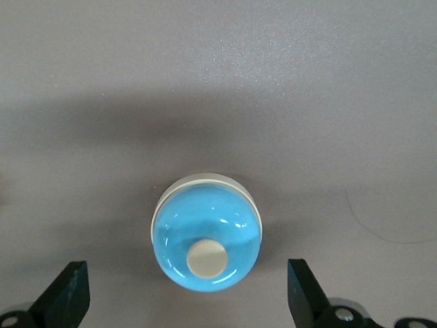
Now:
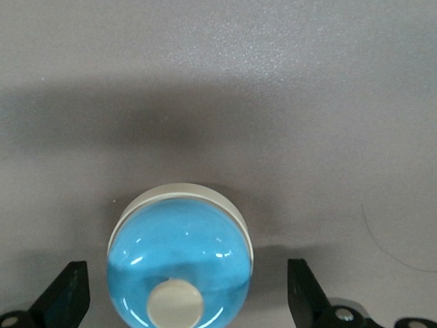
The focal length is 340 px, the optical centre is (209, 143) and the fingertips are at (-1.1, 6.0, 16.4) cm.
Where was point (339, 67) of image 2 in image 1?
[327, 85]
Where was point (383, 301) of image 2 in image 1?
[361, 267]
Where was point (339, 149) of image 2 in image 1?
[327, 147]
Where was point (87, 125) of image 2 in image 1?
[135, 129]
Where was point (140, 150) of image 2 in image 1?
[175, 148]
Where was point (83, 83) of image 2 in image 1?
[132, 97]
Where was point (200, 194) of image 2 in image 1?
[222, 180]
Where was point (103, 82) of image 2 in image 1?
[148, 96]
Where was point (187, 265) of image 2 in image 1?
[215, 231]
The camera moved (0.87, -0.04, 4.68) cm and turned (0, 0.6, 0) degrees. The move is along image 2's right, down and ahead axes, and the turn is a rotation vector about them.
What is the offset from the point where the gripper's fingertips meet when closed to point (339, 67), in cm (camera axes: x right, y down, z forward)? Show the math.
In image 1: (327, 85)
Lens distortion: small
With the camera's turn undone = (327, 85) rotated by (0, -0.6, 0) degrees = (323, 85)
Disparity in y = 85 - 67 = 18 px
Pixels from centre = 85 - 143 = -58 px
Depth = (focal length * move down - pixels from centre * move ahead) / disparity = (340 * (-0.04) - (-58) * 4.68) / 18 = (-13.6 - (-271.44)) / 18 = 257.84 / 18 = 14.3 cm
Right of the camera = (x - centre x) * depth / focal length = (339 - 209) * 14.3 / 340 = 5.5 cm
Down from the camera = (y - centre y) * depth / focal length = (67 - 143) * 14.3 / 340 = -3.2 cm
Offset = (right, down, depth) - fingertips = (5.5, -3.2, 14.3) - (-1.1, 6.0, 16.4) = (6.6, -9.2, -2.1) cm
Between the fingers? no
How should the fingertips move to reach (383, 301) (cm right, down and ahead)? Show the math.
In image 1: (361, 267)
Lens distortion: small
With the camera's turn undone = (361, 267) rotated by (0, -0.6, 0) degrees = (357, 266)
Disparity in y = 266 - 301 = -35 px
Pixels from centre = 266 - 143 = 123 px
Depth = (focal length * move down - pixels from centre * move ahead) / disparity = (340 * (-0.04) - 123 * 4.68) / (-35) = (-13.6 - 575.64) / (-35) = -589.24 / (-35) = 16.8 cm
Right of the camera ~ 8.6 cm
Down from the camera ~ 8.0 cm
Offset = (right, down, depth) - fingertips = (8.6, 8.0, 16.8) - (-1.1, 6.0, 16.4) = (9.7, 2.0, 0.4) cm
Between the fingers? no
